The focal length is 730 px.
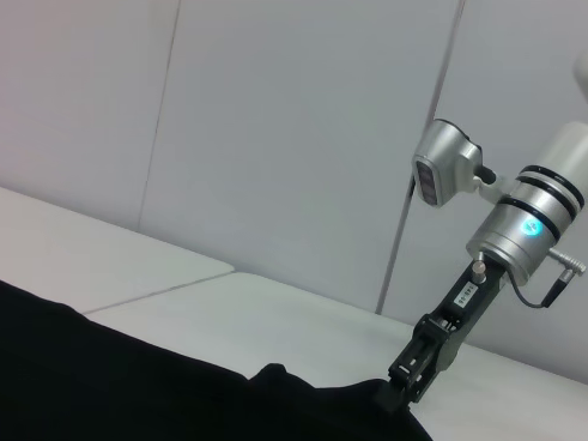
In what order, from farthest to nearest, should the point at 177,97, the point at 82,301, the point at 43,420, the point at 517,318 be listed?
1. the point at 177,97
2. the point at 517,318
3. the point at 82,301
4. the point at 43,420

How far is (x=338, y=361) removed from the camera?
2.346ft

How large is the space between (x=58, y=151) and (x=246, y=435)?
70.1 centimetres

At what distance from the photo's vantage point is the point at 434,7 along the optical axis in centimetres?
86.5

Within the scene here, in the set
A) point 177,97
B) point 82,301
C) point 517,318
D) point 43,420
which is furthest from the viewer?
point 177,97

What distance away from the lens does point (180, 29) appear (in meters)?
0.98

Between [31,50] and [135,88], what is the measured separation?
181mm

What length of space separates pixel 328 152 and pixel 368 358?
0.965 feet

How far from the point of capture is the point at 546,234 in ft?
1.93

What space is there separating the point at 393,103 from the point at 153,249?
0.36 meters

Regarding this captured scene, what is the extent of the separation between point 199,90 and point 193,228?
18.7 centimetres

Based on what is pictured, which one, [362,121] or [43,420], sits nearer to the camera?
[43,420]

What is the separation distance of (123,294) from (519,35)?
522 mm

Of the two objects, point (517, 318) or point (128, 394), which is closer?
point (128, 394)

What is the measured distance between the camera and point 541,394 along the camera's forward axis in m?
0.75

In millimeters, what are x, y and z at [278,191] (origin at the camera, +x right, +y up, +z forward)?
(-20, 39, 956)

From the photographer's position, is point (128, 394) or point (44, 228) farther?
point (44, 228)

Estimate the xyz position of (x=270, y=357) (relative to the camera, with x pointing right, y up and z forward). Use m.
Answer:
(-0.022, -0.128, 0.678)

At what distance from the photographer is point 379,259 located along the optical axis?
0.92m

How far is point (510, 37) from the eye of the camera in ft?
2.75

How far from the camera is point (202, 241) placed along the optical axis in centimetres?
100.3

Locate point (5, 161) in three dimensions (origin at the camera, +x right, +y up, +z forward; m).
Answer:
(-0.434, 0.089, 1.108)

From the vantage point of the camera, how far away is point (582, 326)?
0.84 metres
